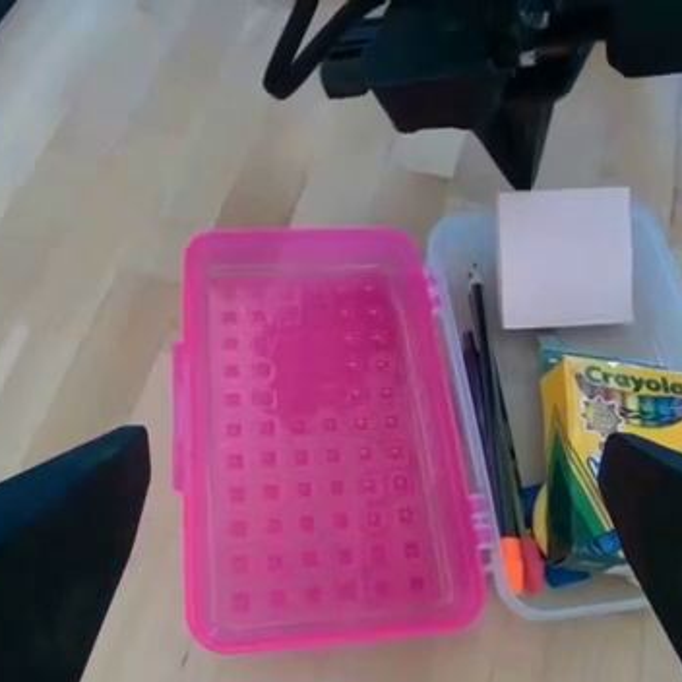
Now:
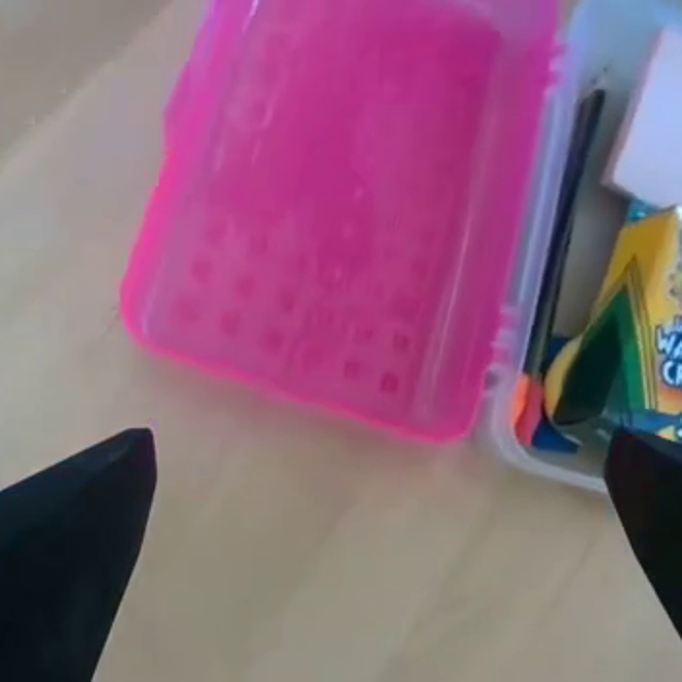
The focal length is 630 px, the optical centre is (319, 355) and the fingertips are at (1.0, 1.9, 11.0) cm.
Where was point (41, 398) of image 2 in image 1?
out of view
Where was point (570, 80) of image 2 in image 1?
[446, 299]
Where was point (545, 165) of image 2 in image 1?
[454, 369]
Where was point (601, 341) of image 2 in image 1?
[556, 486]
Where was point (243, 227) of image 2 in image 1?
[257, 513]
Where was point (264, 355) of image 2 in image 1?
[312, 612]
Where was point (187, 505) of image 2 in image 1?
out of view
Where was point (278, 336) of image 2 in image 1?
[316, 591]
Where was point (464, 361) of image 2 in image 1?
[461, 546]
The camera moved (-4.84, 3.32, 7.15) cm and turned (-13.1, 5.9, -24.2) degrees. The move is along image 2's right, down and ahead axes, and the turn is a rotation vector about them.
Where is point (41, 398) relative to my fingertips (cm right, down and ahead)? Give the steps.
Match in image 1: out of view, so can't triangulate
Depth ≈ 22.8 cm
Right of the camera = (x − centre x) × depth / focal length = (41 − 319) × 22.8 / 630 = -10.1 cm
Down from the camera = (y − centre y) × depth / focal length = (398 − 355) × 22.8 / 630 = 1.6 cm
Offset = (right, down, depth) − fingertips = (-10.1, 1.6, 22.8) − (1.0, 1.9, 11.0) = (-11.1, -0.3, 11.8) cm
If I closed now, would that point be between the fingertips? no
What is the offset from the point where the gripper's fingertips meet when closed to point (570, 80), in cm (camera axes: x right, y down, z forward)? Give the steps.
Match in image 1: (446, 299)
Lens distortion: small
Without the rotation = (446, 299) rotated by (13.1, -5.9, 24.2) degrees = (427, 201)
Shift in x = 427 − 570 = -143 px
Pixels from centre = 427 − 319 = 108 px
Depth = (focal length × move right − pixels from centre × move ahead) / shift = (630 × (-4.84) − 108 × 7.15) / (-143) = (-3049.2 − 772.2) / (-143) = -3821.4 / (-143) = 26.7 cm
Right of the camera ≈ 10.8 cm
Down from the camera ≈ -11.8 cm
Offset = (right, down, depth) − fingertips = (10.8, -11.8, 26.7) − (1.0, 1.9, 11.0) = (9.8, -13.7, 15.7) cm
If I closed now, would that point be between the fingertips? no
